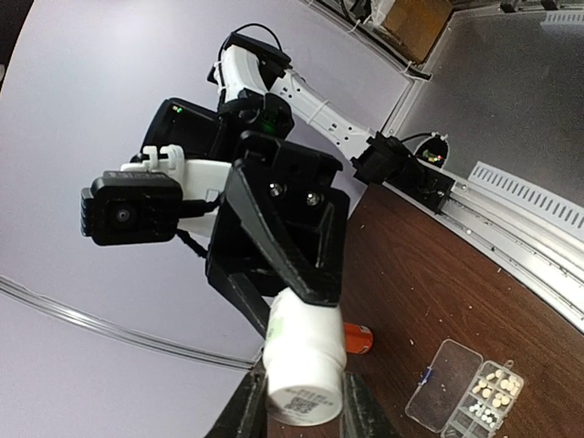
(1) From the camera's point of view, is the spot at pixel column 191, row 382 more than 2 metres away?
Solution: no
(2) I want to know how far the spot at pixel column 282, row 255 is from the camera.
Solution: approximately 0.121 metres
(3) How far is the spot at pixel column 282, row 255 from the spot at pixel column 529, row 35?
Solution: approximately 0.657 metres
